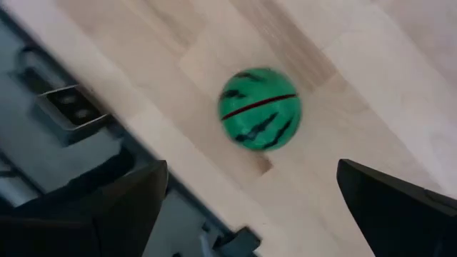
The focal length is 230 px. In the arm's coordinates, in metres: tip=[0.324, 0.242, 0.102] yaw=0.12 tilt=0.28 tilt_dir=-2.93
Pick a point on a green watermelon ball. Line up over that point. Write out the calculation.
Green watermelon ball: pixel (260, 108)
Spot straight below the gripper: (264, 134)
Gap right in the image ≈ -0.003 m
Gap up in the image ≈ 0.016 m
Image right, in the arm's axes = (cos(yaw), sin(yaw)) = (cos(0.12), sin(0.12)) = (0.993, 0.120)
Image up, in the arm's axes = (-sin(yaw), cos(yaw)) = (-0.120, 0.993)
Move = gap right × image right + gap up × image up = -0.003 × (0.993, 0.120) + 0.016 × (-0.120, 0.993) = (-0.005, 0.016) m
Goal = tip + move = (0.324, 0.242) + (-0.005, 0.016) = (0.319, 0.258) m
Length of the move = √((-0.005)² + 0.016²) = 0.017 m
Lined up to begin with (within 0.02 m)? 0.017 < 0.02, so yes
